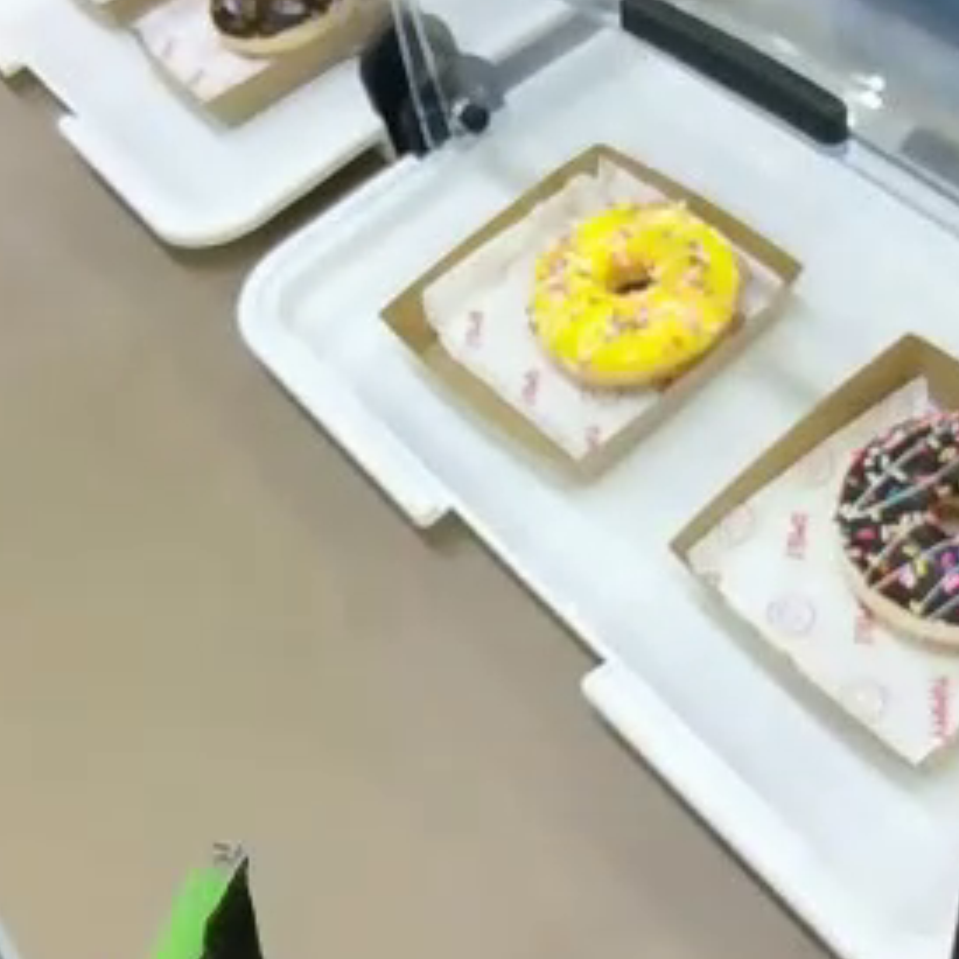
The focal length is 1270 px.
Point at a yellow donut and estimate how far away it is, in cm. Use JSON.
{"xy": [631, 302], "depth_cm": 53.0}
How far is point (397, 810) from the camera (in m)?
0.478
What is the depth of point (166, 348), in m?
0.622
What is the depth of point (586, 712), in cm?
48.4
